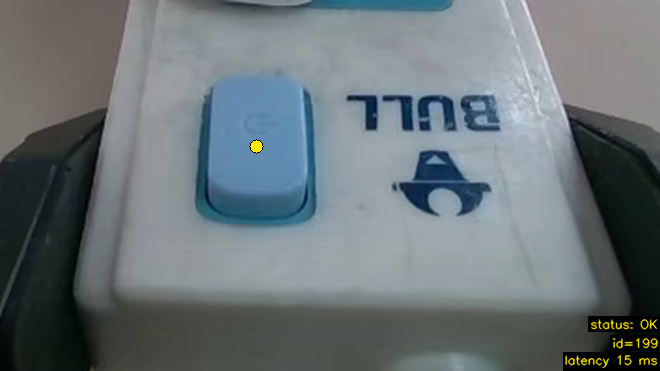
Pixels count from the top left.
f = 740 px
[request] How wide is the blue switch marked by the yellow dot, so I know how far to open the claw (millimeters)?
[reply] 13
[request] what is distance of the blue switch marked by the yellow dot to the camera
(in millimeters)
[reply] 84
